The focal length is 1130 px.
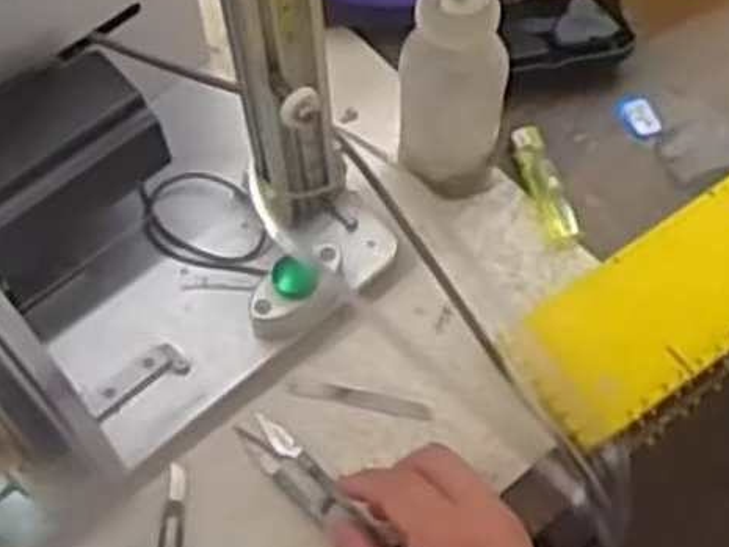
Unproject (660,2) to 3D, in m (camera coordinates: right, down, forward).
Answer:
(0.190, -0.174, 0.728)

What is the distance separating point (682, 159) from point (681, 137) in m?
0.016

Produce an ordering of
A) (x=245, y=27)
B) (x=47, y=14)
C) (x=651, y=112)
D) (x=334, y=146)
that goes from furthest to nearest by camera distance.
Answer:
(x=651, y=112) > (x=334, y=146) > (x=47, y=14) > (x=245, y=27)

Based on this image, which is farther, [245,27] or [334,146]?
[334,146]

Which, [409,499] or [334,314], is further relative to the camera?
[334,314]

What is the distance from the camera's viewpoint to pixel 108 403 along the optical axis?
0.583 m

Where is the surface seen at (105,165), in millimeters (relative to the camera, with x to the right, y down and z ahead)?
(-126, -52, 561)

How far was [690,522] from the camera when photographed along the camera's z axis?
4.073 feet

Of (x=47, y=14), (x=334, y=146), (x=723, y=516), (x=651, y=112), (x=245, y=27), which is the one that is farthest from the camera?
(x=723, y=516)

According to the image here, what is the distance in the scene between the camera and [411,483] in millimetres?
527

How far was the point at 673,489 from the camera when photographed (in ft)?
4.095

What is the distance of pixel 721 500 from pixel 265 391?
79.5 centimetres

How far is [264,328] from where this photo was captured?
60.5cm

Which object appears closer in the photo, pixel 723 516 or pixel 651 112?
pixel 651 112

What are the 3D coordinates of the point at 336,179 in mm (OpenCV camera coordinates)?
(-15, -51, 625)

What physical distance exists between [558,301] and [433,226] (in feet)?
0.272

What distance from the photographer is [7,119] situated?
0.545 metres

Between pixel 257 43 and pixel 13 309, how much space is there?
155 millimetres

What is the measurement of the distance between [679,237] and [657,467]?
2.177ft

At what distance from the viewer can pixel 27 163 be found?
54.0cm

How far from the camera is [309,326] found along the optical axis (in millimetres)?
616

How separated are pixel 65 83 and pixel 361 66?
215mm

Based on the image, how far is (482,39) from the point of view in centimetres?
57.3
